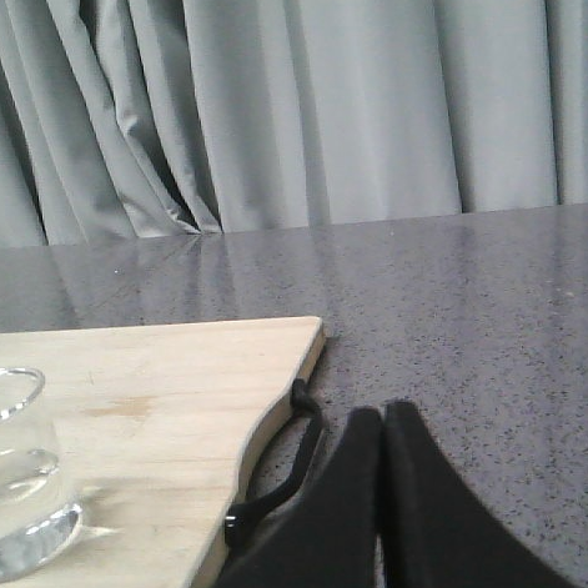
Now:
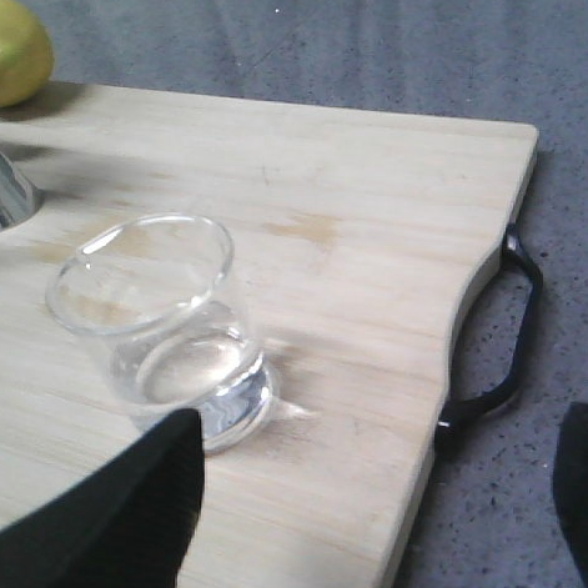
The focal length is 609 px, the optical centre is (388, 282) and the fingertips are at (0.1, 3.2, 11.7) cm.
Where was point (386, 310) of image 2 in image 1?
[189, 449]
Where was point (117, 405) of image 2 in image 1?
out of view
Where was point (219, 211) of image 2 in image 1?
[44, 408]
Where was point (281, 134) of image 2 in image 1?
[109, 348]
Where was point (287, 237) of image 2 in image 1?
[107, 416]
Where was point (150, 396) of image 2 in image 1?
out of view
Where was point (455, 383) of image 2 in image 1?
[248, 496]
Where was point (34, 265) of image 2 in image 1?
out of view
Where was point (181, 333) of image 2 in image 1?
out of view
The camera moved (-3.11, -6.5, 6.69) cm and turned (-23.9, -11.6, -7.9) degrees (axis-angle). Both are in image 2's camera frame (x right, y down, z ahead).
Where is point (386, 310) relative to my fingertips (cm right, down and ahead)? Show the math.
In image 1: (189, 449)
Lens distortion: small
With the camera's turn undone = (189, 449) rotated by (23.9, 11.6, 7.9) degrees = (320, 170)
Shift in y = 170 − 310 = -140 px
Pixels from centre = 170 − 282 = -112 px
Depth = (focal length × move down − pixels from centre × move ahead) ÷ shift = (609 × (-6.5) − (-112) × 6.69) ÷ (-140) = (-3958.5 − (-749.28)) ÷ (-140) = -3209.22 ÷ (-140) = 22.9 cm
Right of the camera = (x − centre x) × depth ÷ focal length = (386 − 388) × 22.9 ÷ 609 = -0.1 cm
Down from the camera = (y − centre y) × depth ÷ focal length = (310 − 282) × 22.9 ÷ 609 = 1.1 cm
From the fingertips = (right, down, depth) − fingertips = (-0.1, 1.1, 22.9) − (0.1, 3.2, 11.7) = (-0.2, -2.1, 11.2) cm
If I closed now, would that point be between the fingertips? no
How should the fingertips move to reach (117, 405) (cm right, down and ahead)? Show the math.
In image 1: out of view, so can't triangulate
Depth ≈ 20.2 cm
Right of the camera = (x − centre x) × depth ÷ focal length = (117 − 388) × 20.2 ÷ 609 = -9.0 cm
Down from the camera = (y − centre y) × depth ÷ focal length = (405 − 282) × 20.2 ÷ 609 = 4.1 cm
From the fingertips = (right, down, depth) − fingertips = (-9.0, 4.1, 20.2) − (0.1, 3.2, 11.7) = (-9.1, 0.9, 8.5) cm
If I closed now, would that point be between the fingertips? no
